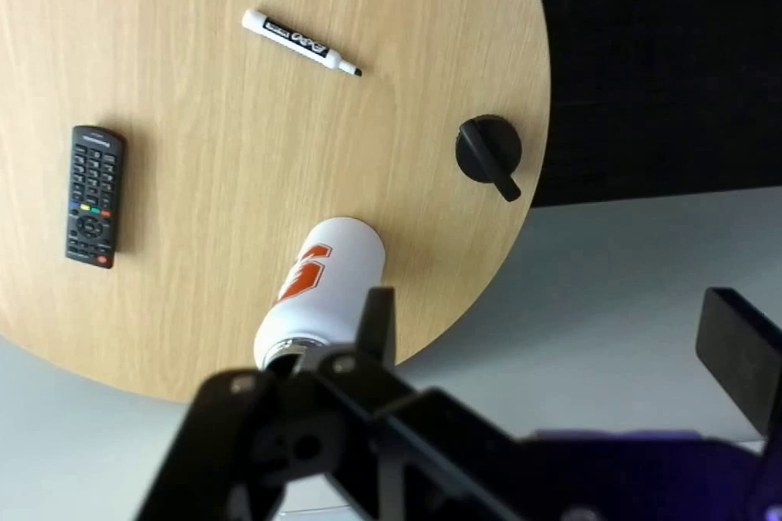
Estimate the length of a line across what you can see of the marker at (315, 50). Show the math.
Physical span: about 12.2 cm
Edge pixels: (243, 15), (361, 73)
Apparent span = sqrt((361 - 243)^2 + (73 - 15)^2) = 131 px
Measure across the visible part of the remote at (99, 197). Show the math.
Physical span: about 5.0 cm
Edge pixels: (69, 194), (119, 199)
Apparent span = sqrt((119 - 69)^2 + (199 - 194)^2) = 50 px
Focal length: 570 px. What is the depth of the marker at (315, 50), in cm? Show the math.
Distance from the camera = focal length * physical span / apparent span = 570 * 12.2 / 131 = 53.1 cm
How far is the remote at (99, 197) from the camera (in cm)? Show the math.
Distance from the camera = focal length * physical span / apparent span = 570 * 5.0 / 50 = 57.0 cm
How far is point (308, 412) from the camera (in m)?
0.111
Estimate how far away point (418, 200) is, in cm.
63.7
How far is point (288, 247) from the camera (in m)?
0.656
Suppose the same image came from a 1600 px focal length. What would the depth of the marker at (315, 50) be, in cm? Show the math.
Distance from the camera = focal length * physical span / apparent span = 1600 * 12.2 / 131 = 149.0 cm
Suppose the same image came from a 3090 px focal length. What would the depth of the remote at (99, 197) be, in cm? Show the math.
Distance from the camera = focal length * physical span / apparent span = 3090 * 5.0 / 50 = 309.0 cm
